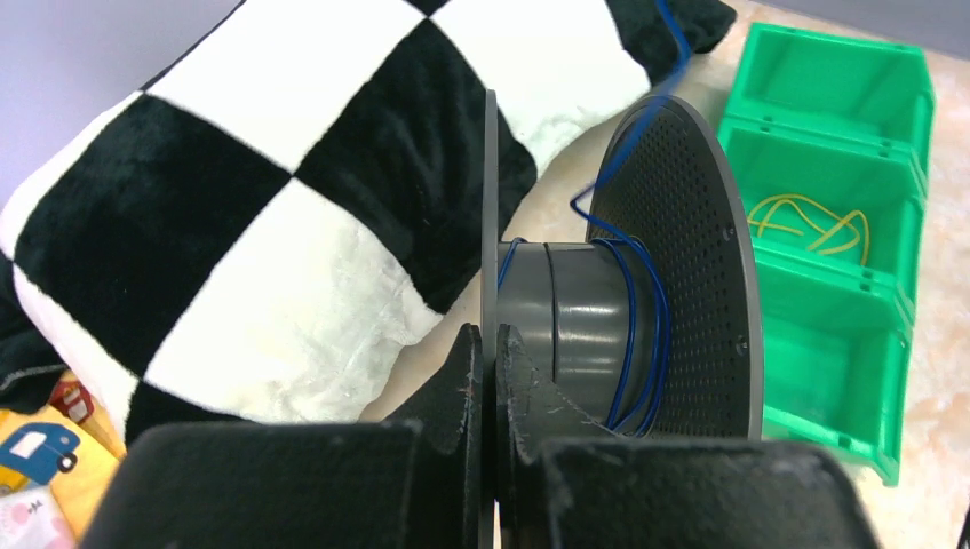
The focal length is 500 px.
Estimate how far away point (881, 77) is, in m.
0.451
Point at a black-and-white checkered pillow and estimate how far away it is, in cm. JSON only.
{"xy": [240, 233], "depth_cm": 30.0}
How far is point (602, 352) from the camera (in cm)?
17.2
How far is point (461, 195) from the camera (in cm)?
35.5
